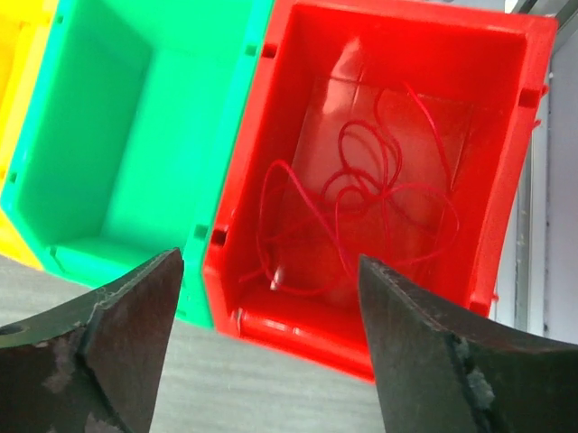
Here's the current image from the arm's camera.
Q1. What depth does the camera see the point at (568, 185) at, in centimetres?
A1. Its depth is about 23.2 centimeters.

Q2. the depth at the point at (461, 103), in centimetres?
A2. Somewhere near 23.1 centimeters.

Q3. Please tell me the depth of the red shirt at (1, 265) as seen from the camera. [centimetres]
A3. I can't tell, because I don't see any red shirt.

